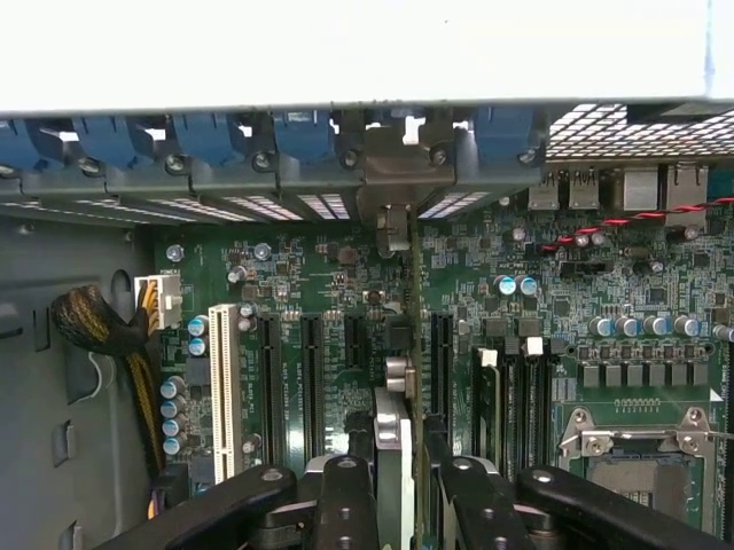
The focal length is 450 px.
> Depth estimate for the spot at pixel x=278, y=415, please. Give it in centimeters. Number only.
21.6
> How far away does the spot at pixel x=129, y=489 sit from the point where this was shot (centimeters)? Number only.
20.0
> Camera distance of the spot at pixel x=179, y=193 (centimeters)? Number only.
10.8
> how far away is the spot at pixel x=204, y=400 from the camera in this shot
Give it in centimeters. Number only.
21.6
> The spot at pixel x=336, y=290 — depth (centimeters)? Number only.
21.4
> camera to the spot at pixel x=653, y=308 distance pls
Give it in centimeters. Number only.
21.3
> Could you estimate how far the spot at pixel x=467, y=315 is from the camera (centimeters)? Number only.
21.4
